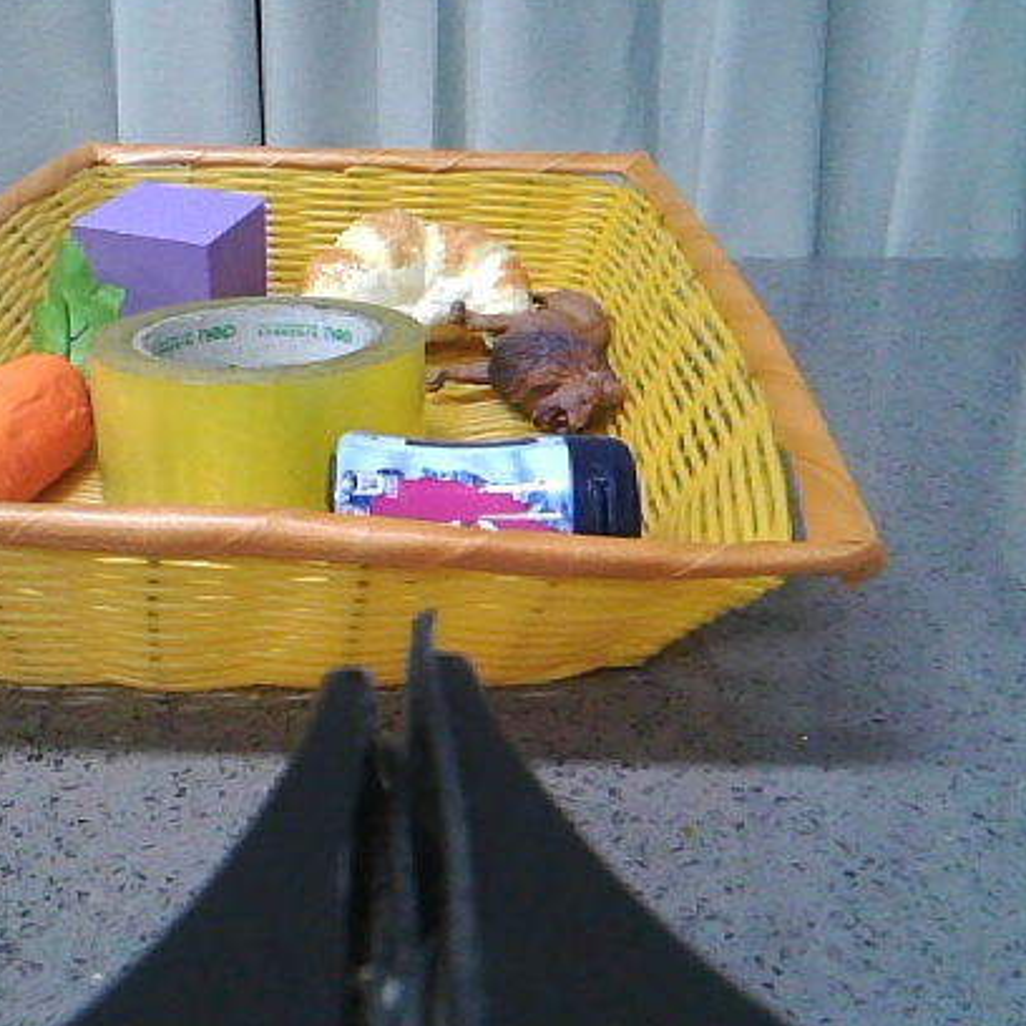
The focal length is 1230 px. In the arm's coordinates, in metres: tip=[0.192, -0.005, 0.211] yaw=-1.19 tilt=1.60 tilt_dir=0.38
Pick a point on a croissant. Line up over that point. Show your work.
Croissant: pixel (411, 265)
Where the gripper would land: below the image
Offset right in the image ≈ 0.006 m
Offset up in the image ≈ 0.404 m
Image right, in the arm's axes = (cos(yaw), sin(yaw)) = (cos(-1.19), sin(-1.19)) = (0.372, -0.928)
Image up, in the arm's axes = (-sin(yaw), cos(yaw)) = (0.928, 0.372)
Move = offset right · image right + offset up · image up = 0.006 · (0.372, -0.928) + 0.404 · (0.928, 0.372) = (0.377, 0.145) m
Target = tip + move = (0.192, -0.005) + (0.377, 0.145) = (0.569, 0.140) m
Length of the move = √(0.377² + 0.145²) = 0.404 m
Lined up before the move (within 0.02 m)? 0.404 ≥ 0.02, so no
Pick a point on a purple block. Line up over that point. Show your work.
Purple block: pixel (172, 245)
Where the gripper would land: below the image
Offset right in the image ≈ -0.088 m
Offset up in the image ≈ 0.378 m
Image right, in the arm's axes = (cos(yaw), sin(yaw)) = (cos(-1.19), sin(-1.19)) = (0.372, -0.928)
Image up, in the arm's axes = (-sin(yaw), cos(yaw)) = (0.928, 0.372)
Move = offset right · image right + offset up · image up = -0.088 · (0.372, -0.928) + 0.378 · (0.928, 0.372) = (0.318, 0.222) m
Target = tip + move = (0.192, -0.005) + (0.318, 0.222) = (0.510, 0.217) m
Length of the move = √(0.318² + 0.222²) = 0.388 m
Lined up before the move (within 0.02 m)? 0.388 ≥ 0.02, so no
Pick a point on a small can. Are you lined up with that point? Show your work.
Small can: pixel (486, 484)
Where the gripper would land: below the image
Offset right in the image ≈ 0.021 m
Offset up in the image ≈ 0.190 m
Image right, in the arm's axes = (cos(yaw), sin(yaw)) = (cos(-1.19), sin(-1.19)) = (0.372, -0.928)
Image up, in the arm's axes = (-sin(yaw), cos(yaw)) = (0.928, 0.372)
Move = offset right · image right + offset up · image up = 0.021 · (0.372, -0.928) + 0.190 · (0.928, 0.372) = (0.184, 0.051) m
Target = tip + move = (0.192, -0.005) + (0.184, 0.051) = (0.376, 0.046) m
Length of the move = √(0.184² + 0.051²) = 0.191 m
Lined up (within 0.02 m)? 0.191 ≥ 0.02, so no
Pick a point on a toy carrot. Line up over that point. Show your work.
Toy carrot: pixel (8, 426)
Where the gripper would land: below the image
Offset right in the image ≈ -0.123 m
Offset up in the image ≈ 0.264 m
Image right, in the arm's axes = (cos(yaw), sin(yaw)) = (cos(-1.19), sin(-1.19)) = (0.372, -0.928)
Image up, in the arm's axes = (-sin(yaw), cos(yaw)) = (0.928, 0.372)
Move = offset right · image right + offset up · image up = -0.123 · (0.372, -0.928) + 0.264 · (0.928, 0.372) = (0.199, 0.212) m
Target = tip + move = (0.192, -0.005) + (0.199, 0.212) = (0.391, 0.207) m
Length of the move = √(0.199² + 0.212²) = 0.291 m
Lined up before the move (within 0.02 m)? 0.291 ≥ 0.02, so no
